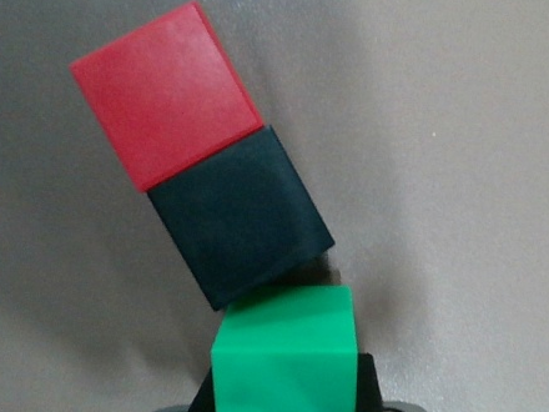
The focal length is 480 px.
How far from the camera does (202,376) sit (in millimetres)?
157

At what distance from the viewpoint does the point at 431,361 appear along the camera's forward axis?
156 millimetres

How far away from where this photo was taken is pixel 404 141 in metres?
0.153

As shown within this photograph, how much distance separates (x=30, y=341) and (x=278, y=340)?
0.287 ft

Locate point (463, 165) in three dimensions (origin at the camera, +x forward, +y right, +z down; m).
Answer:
(0.153, 0.062, -0.013)

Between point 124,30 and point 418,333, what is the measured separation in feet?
0.440

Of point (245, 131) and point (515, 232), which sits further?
point (515, 232)

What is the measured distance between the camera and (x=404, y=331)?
0.156 metres

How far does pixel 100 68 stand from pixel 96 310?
80 mm

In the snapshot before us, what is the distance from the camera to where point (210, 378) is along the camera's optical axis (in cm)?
14.5

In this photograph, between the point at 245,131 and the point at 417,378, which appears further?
the point at 417,378

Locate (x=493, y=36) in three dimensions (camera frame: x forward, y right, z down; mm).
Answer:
(151, 72, -56)

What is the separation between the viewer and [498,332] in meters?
0.155

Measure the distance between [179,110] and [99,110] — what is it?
0.056ft

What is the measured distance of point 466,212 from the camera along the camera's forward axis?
15.4cm

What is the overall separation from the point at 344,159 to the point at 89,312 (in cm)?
9.3

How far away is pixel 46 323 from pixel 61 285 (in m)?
0.013

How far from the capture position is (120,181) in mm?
155

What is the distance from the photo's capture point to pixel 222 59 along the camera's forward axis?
110mm

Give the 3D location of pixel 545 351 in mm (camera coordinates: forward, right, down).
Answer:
(155, 92, 50)
